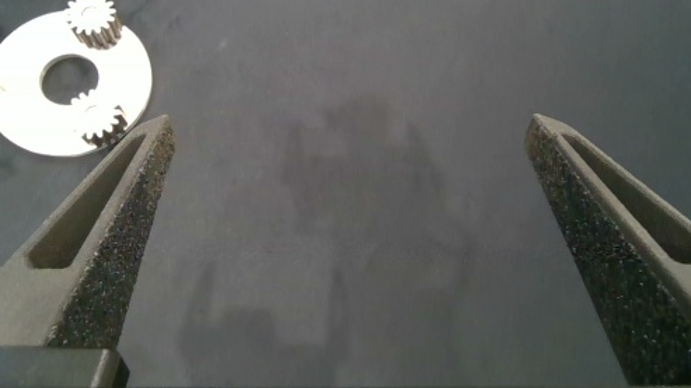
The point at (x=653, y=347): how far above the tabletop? It's 31.2 cm up.
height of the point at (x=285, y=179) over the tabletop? It's 0.0 cm up.
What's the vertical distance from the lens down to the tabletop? The camera is at 38.7 cm.
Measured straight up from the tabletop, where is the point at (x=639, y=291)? Its height is 31.1 cm.
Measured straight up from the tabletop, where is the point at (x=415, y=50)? Its height is 0.0 cm.
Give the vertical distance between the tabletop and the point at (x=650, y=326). Its height is 31.2 cm.
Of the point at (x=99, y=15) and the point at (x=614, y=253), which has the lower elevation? The point at (x=99, y=15) is lower.
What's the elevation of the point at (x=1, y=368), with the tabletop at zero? It's 31.8 cm up.
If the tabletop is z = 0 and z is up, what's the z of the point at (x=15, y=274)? Its height is 30.5 cm.
